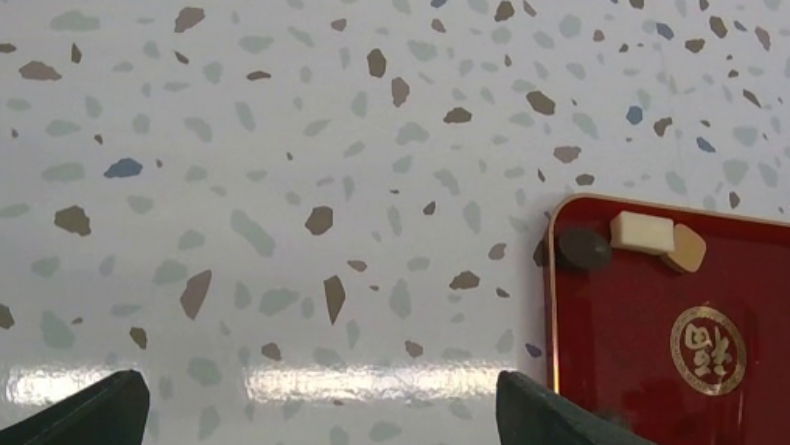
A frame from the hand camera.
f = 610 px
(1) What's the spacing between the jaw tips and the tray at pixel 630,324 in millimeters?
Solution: 285 millimeters
